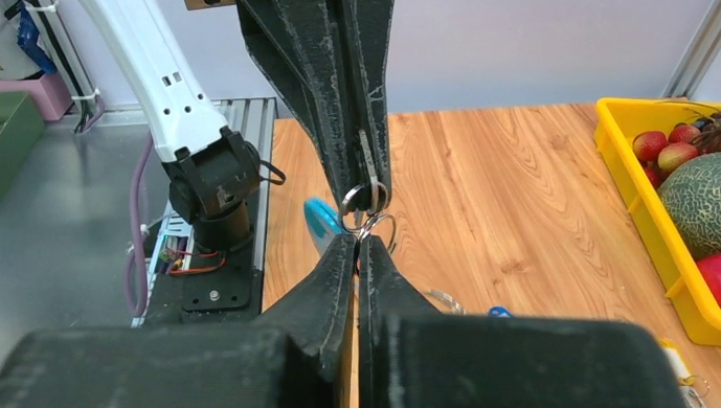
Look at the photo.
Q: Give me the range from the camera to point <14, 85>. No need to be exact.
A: 0.65 m or so.
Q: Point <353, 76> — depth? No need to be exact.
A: It's 0.12 m away.
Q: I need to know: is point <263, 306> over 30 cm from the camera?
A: Yes
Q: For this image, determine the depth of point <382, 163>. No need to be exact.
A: Looks like 0.13 m.
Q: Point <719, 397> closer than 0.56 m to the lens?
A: Yes
